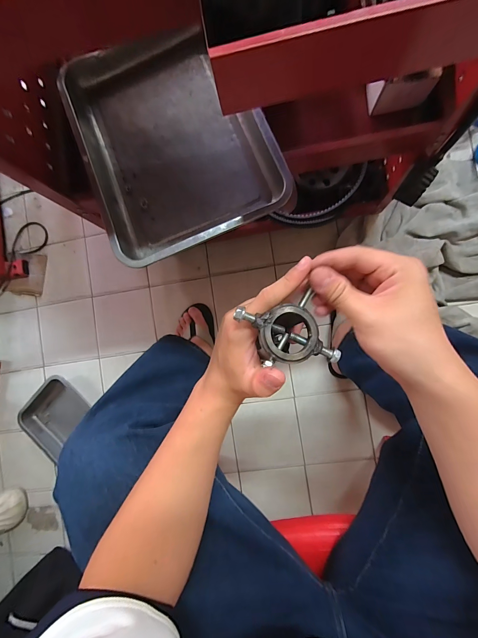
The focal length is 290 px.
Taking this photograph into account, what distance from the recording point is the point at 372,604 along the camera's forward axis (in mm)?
359

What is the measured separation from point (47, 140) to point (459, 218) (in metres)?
0.928

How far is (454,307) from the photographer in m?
0.750

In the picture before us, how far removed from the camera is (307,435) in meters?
0.848

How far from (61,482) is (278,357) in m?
0.317

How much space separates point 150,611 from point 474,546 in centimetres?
30.2

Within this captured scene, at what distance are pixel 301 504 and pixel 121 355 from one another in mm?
699

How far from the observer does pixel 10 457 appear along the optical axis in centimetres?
92.6

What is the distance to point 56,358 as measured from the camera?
3.104 ft

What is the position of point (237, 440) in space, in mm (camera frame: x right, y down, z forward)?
(-5, 360, 870)

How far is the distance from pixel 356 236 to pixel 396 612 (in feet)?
2.365

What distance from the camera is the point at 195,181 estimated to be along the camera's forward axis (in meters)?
0.487

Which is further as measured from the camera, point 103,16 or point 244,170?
point 103,16

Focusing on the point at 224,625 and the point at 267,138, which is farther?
the point at 267,138

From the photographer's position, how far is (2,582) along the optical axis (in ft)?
2.958

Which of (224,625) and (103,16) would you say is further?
(103,16)

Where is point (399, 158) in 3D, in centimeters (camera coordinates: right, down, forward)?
(34.9, -35.0, 63.8)

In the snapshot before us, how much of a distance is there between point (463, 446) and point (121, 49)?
0.731 metres

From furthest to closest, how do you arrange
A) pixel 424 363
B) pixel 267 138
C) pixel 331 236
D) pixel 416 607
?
1. pixel 331 236
2. pixel 267 138
3. pixel 416 607
4. pixel 424 363

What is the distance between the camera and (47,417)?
931mm

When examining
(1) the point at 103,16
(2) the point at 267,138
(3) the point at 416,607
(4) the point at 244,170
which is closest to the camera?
(3) the point at 416,607

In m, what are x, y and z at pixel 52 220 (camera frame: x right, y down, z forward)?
(-0.602, -0.317, 0.942)

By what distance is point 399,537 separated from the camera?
36.2cm
